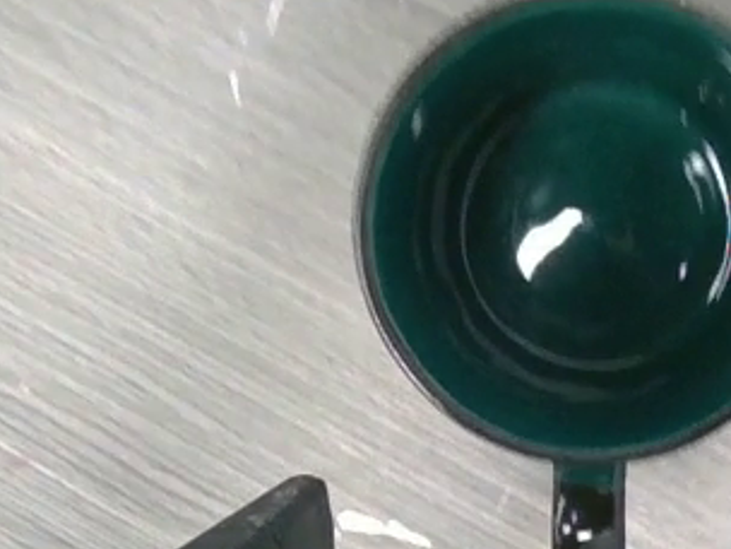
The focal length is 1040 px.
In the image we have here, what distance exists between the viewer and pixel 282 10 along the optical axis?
29.9cm

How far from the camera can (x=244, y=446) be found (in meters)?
0.308

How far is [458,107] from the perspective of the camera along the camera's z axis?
0.204m

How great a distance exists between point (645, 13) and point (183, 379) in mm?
179

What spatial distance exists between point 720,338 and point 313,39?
0.489 feet

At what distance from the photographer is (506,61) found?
0.657 feet

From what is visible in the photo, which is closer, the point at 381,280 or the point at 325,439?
the point at 381,280

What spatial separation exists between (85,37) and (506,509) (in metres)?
0.174

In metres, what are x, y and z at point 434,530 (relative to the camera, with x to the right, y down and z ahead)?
(0.020, 0.073, 0.296)

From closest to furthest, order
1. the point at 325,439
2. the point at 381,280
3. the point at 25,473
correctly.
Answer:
the point at 381,280, the point at 325,439, the point at 25,473

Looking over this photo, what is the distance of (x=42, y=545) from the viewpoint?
1.066 feet

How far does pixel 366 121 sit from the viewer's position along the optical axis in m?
0.295

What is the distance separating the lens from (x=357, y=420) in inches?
11.79

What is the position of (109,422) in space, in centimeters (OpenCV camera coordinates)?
(-7.2, 4.3, 31.8)

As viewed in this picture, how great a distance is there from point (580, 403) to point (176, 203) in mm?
148

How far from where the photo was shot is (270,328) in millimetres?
304

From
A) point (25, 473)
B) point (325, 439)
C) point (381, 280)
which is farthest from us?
point (25, 473)

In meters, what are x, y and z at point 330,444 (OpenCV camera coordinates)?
(-0.009, 0.049, 0.302)

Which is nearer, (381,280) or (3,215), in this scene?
(381,280)

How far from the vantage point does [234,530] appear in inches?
4.85
